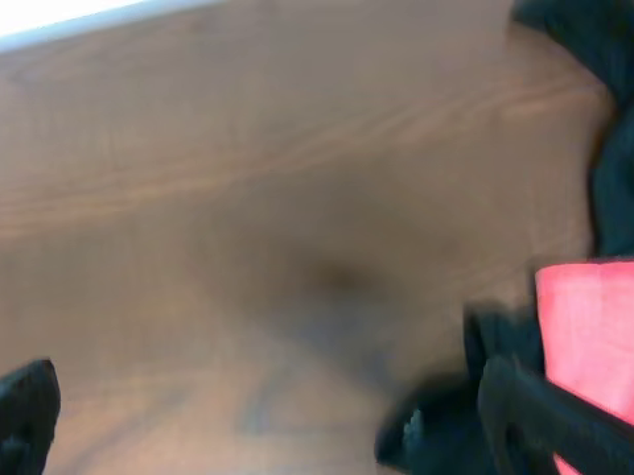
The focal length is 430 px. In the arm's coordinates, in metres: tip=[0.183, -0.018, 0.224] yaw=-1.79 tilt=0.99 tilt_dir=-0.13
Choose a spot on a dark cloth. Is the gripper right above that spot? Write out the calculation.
Dark cloth: at (432, 443)
Where the gripper would land: (311, 466)
Gap right in the picture ≈ 0.081 m
Gap up in the picture ≈ 0.013 m
Picture right, in the arm's axes = (cos(yaw), sin(yaw)) = (cos(-1.79), sin(-1.79)) = (-0.217, -0.976)
Picture up, in the arm's axes = (-sin(yaw), cos(yaw)) = (0.976, -0.217)
Move = gap right × picture right + gap up × picture up = 0.081 × (-0.217, -0.976) + 0.013 × (0.976, -0.217) = (-0.005, -0.082) m
New position = tip + move = (0.183, -0.018) + (-0.005, -0.082) = (0.178, -0.100) m
Length of the move = √((-0.005)² + (-0.082)²) = 0.082 m
Lined up (within 0.02 m)? 0.082 ≥ 0.02, so no
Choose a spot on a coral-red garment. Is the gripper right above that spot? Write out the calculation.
Coral-red garment: at (614, 304)
Where the gripper would land: (311, 466)
Gap right in the picture ≈ 0.219 m
Gap up in the picture ≈ 0.099 m
Picture right, in the arm's axes = (cos(yaw), sin(yaw)) = (cos(-1.79), sin(-1.79)) = (-0.217, -0.976)
Picture up, in the arm's axes = (-sin(yaw), cos(yaw)) = (0.976, -0.217)
Move = gap right × picture right + gap up × picture up = 0.219 × (-0.217, -0.976) + 0.099 × (0.976, -0.217) = (0.049, -0.235) m
New position = tip + move = (0.183, -0.018) + (0.049, -0.235) = (0.232, -0.253) m
Length of the move = √(0.049² + (-0.235)²) = 0.240 m
Lined up (within 0.02 m)? 0.240 ≥ 0.02, so no
